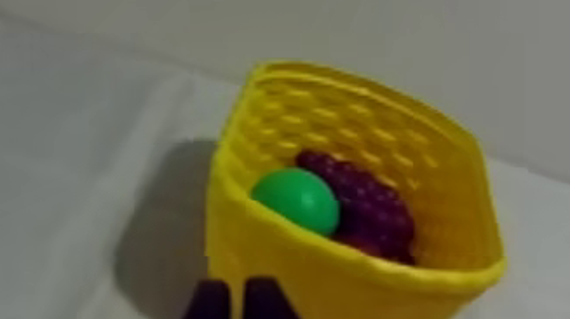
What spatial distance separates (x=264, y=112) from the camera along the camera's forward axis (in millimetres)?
537

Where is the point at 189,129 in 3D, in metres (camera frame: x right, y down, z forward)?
(-0.089, -0.027, 0.622)

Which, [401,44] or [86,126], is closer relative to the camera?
[86,126]

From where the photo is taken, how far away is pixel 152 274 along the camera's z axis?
17.93 inches

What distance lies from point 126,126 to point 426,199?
0.274 metres

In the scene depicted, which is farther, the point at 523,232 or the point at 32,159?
the point at 523,232

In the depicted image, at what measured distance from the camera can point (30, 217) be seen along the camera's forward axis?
1.539 feet

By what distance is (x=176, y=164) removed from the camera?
57.1 centimetres

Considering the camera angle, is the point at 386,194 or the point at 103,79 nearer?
the point at 386,194

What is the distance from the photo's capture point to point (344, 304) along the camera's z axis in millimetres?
384

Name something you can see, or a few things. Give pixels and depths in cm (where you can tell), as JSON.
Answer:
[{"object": "pear", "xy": [298, 201]}, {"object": "basket", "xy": [386, 291], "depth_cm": 37.5}, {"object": "narrow wedge", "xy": [237, 285]}]

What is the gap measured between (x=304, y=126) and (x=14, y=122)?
254mm

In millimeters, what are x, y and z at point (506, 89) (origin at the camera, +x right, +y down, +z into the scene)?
(249, -77, 726)

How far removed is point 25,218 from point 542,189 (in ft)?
1.844

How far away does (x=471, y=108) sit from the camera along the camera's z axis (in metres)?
0.741

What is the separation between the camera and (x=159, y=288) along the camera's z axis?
447mm

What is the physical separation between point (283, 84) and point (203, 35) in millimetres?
212

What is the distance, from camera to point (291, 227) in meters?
0.368
